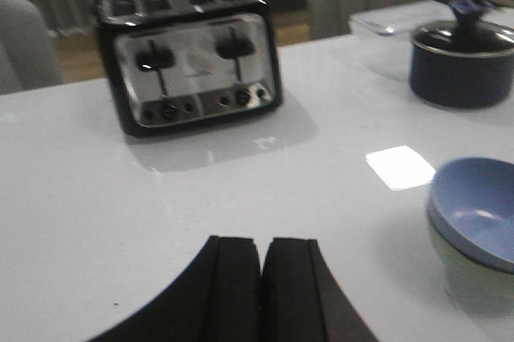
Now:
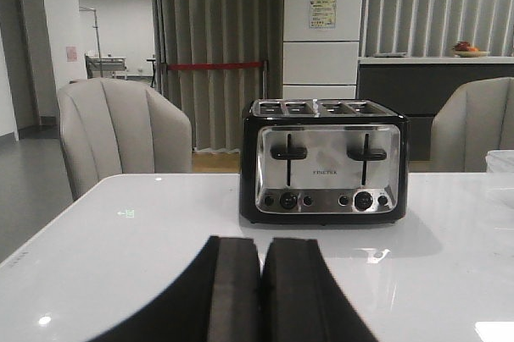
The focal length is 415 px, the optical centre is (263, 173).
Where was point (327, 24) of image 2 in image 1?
out of view
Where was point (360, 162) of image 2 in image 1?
[232, 60]
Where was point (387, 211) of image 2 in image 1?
[266, 103]
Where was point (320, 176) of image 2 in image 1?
[195, 80]
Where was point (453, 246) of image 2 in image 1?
[326, 124]
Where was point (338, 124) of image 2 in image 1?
[199, 20]
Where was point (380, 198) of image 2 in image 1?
[258, 92]
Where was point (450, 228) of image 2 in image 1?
[324, 104]
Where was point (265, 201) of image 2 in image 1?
[145, 115]
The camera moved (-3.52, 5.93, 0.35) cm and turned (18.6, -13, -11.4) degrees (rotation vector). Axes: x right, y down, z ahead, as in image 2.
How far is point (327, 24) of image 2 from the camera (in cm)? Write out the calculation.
In image 1: out of view, so can't triangulate
Estimated depth ≈ 325.8 cm
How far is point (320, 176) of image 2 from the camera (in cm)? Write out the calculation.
In image 1: (195, 80)
Lens distortion: small
Corrected for the turn = (195, 80) rotated by (-18.6, 13, 11.4) degrees = (296, 214)
Shift in y = 214 - 176 = 38 px
Pixels from centre = 214 - 173 = 41 px
Depth = (focal length · move down - pixels from centre · move ahead) / shift = (415 · 5.93 - 41 · 0.35) / 38 = (2460.95 - 14.35) / 38 = 2446.6 / 38 = 64.4 cm
